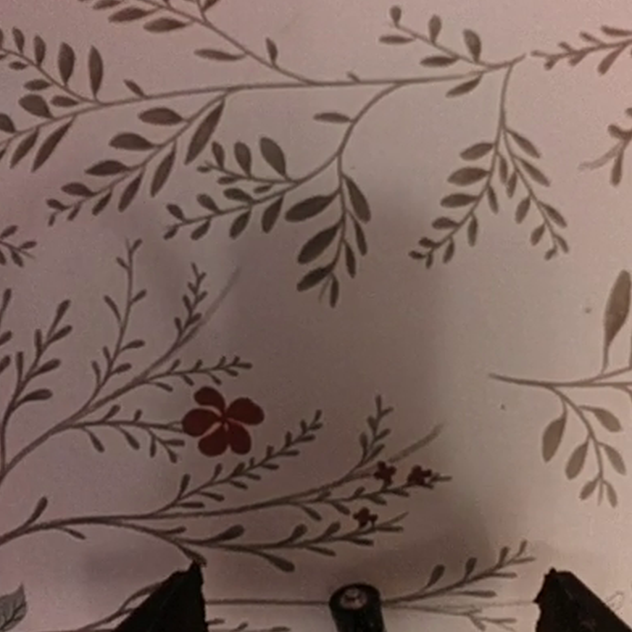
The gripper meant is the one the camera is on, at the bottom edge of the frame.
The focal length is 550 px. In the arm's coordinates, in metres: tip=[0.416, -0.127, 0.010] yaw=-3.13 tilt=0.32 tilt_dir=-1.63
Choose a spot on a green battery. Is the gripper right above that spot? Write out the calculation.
Green battery: pixel (355, 605)
Going straight down, the gripper lands at: (371, 578)
Offset right in the picture ≈ -0.003 m
Offset up in the picture ≈ -0.003 m
Picture right, in the arm's axes = (cos(yaw), sin(yaw)) = (cos(-3.13), sin(-3.13)) = (-1.000, -0.012)
Picture up, in the arm's axes = (-sin(yaw), cos(yaw)) = (0.012, -1.000)
Move = offset right * picture right + offset up * picture up = -0.003 * (-1.000, -0.012) + (-0.003) * (0.012, -1.000) = (0.003, 0.003) m
Target = tip + move = (0.416, -0.127) + (0.003, 0.003) = (0.419, -0.124) m
Distance to move = sqrt(0.003^2 + 0.003^2) = 0.004 m
Lined up (within 0.02 m)? 0.004 < 0.02, so yes
